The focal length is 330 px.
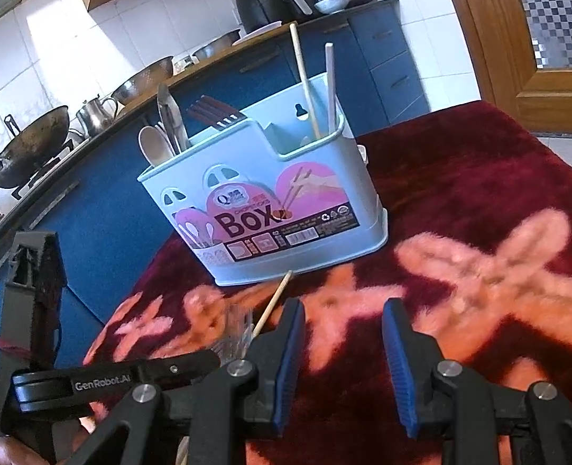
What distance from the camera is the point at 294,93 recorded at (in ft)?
0.84

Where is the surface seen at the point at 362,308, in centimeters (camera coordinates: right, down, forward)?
(5.2, 5.2, 21.5)

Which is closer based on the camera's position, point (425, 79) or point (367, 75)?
point (367, 75)

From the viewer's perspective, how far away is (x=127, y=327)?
1.161 ft

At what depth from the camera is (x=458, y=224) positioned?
0.766 ft

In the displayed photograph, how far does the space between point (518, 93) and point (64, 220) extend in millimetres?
1699

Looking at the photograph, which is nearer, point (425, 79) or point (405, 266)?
point (405, 266)

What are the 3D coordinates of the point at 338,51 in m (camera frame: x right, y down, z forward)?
(0.168, -0.655, 1.031)

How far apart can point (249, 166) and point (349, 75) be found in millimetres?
1029

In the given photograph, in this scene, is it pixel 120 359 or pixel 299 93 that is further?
pixel 120 359

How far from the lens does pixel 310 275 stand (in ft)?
0.92

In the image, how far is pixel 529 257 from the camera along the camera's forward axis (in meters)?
0.17

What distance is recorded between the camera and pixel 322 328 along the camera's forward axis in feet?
0.71

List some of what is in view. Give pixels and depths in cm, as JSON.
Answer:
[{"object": "light blue utensil box", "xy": [267, 197], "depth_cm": 25.1}]

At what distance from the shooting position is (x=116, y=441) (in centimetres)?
5.6

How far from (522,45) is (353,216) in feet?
4.48

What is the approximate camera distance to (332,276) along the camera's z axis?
0.26 metres

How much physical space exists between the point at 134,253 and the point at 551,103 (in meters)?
1.63
